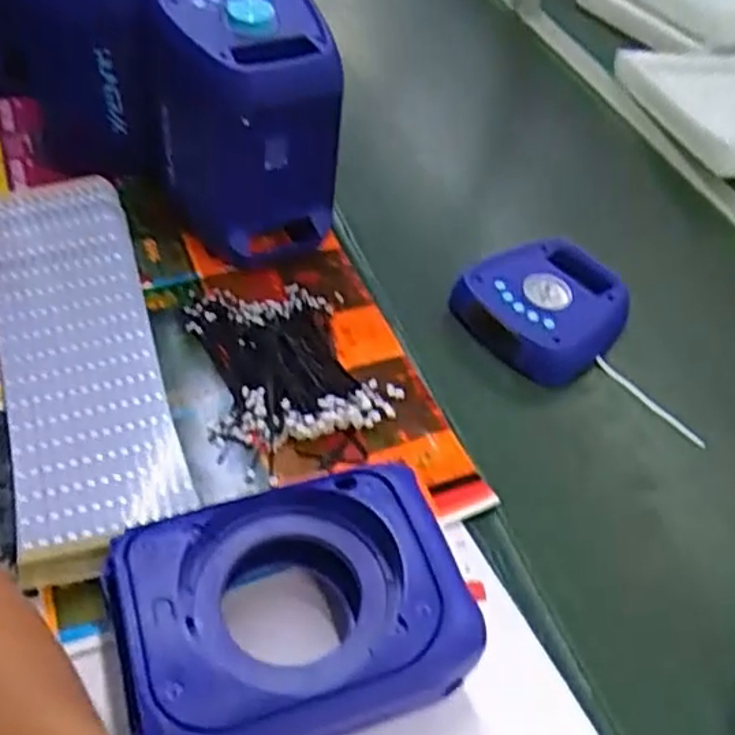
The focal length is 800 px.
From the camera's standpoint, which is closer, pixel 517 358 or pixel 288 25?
pixel 288 25

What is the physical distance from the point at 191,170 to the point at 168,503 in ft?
1.215

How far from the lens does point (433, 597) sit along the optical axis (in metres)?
0.535

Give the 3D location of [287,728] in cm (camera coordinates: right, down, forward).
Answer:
(-4.8, 21.6, 48.8)

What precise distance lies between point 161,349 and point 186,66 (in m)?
0.260

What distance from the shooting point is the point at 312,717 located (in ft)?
1.611

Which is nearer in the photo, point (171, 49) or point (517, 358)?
point (171, 49)

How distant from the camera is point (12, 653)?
11.48 inches

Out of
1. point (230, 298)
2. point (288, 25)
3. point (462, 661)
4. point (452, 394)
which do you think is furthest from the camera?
point (452, 394)

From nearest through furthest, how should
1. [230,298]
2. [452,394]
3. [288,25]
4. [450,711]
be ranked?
[450,711] < [288,25] < [230,298] < [452,394]

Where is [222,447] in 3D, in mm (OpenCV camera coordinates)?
(-127, 70, 709)

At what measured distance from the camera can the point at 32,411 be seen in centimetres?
68.6

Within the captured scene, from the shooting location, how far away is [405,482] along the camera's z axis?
58.8 cm

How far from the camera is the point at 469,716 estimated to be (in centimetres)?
60.1

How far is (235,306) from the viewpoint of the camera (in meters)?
0.781

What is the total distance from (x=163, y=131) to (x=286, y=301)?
8.13 inches

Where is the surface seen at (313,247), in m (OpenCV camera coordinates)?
(-0.057, -0.127, 0.850)

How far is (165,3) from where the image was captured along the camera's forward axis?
68.3 cm

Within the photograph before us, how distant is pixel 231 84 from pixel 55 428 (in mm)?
326

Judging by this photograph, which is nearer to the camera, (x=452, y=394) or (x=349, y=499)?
(x=349, y=499)

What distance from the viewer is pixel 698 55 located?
1051mm

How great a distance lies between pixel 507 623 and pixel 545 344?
27.0cm

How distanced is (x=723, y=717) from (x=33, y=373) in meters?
0.634
